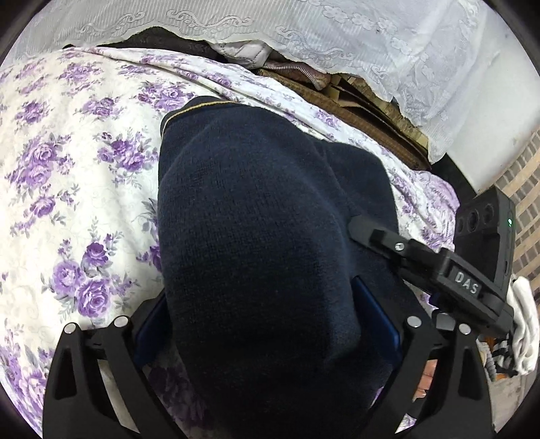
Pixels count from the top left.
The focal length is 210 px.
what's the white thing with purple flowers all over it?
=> It's a piece of floral-print fabric.
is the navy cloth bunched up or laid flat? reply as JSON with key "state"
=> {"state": "bunched up"}
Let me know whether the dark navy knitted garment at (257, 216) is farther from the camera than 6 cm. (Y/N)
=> Y.
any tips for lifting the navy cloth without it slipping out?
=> pinch a thick fold, lift slowly
